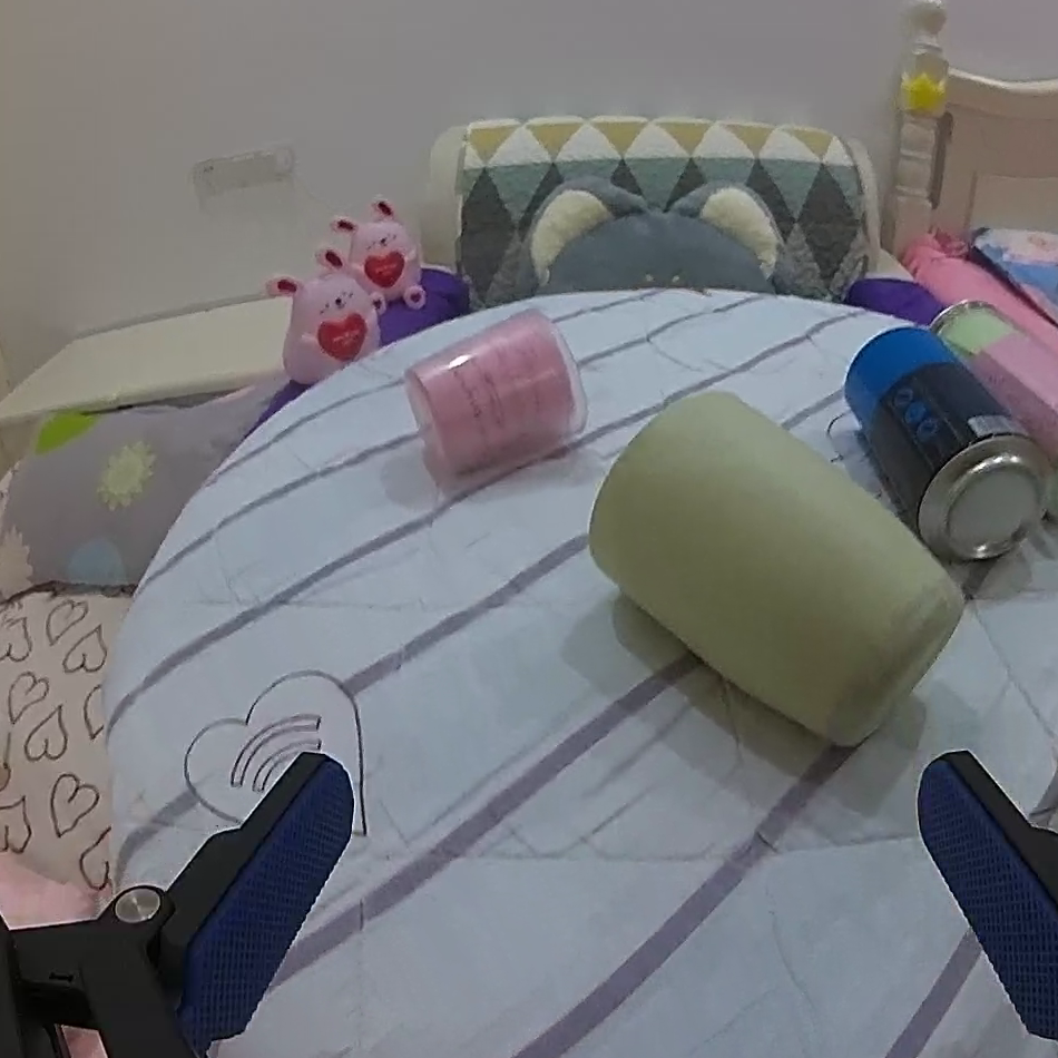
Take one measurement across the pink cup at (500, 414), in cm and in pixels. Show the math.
True size ≈ 6.3 cm
Edges: (469, 338), (522, 465)
Size in pixels = √((522 − 469)² + (465 − 338)²) = 138 px
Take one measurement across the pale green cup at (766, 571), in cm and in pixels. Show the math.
True size ≈ 7.2 cm
Edges: (696, 657), (848, 473)
Size in pixels = √((848 − 696)² + (657 − 473)²) = 239 px
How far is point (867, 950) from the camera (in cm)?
14.8
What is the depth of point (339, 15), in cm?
85.0
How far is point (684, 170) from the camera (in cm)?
94.2
